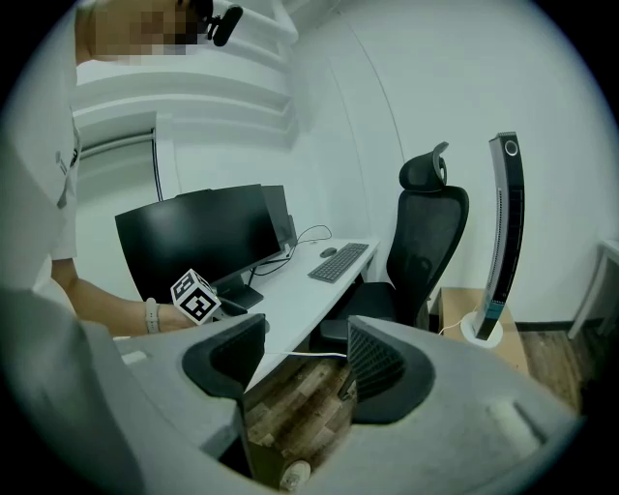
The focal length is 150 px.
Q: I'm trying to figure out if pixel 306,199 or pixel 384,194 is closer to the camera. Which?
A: Pixel 384,194.
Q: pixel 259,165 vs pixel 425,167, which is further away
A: Pixel 259,165.
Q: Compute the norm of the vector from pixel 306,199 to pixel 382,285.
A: 36.5in.
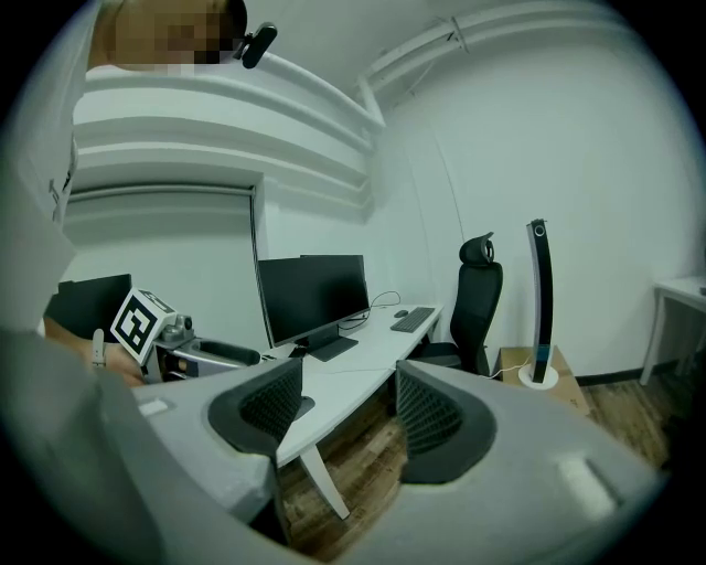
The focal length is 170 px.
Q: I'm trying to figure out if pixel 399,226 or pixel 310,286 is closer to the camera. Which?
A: Pixel 310,286.
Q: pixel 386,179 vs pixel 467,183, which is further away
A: Pixel 386,179.
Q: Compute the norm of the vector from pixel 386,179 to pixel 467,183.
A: 28.4in.
